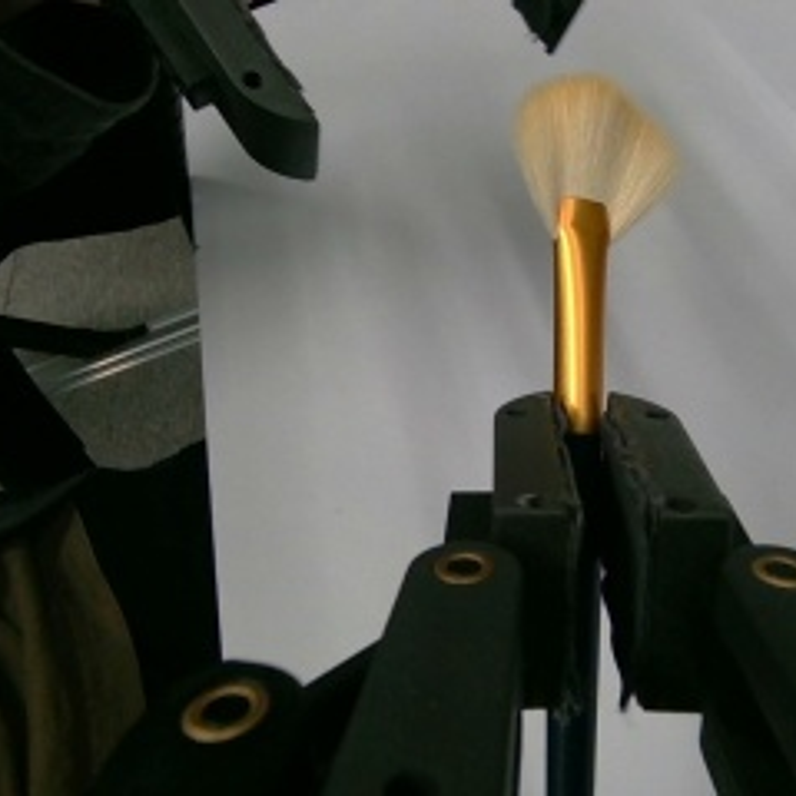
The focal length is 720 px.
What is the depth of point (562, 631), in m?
0.07
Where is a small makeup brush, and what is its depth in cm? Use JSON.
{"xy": [598, 157], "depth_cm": 9.1}
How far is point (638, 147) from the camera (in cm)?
9.2
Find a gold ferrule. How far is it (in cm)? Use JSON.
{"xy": [582, 220], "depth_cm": 8.9}
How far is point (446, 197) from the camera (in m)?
0.31
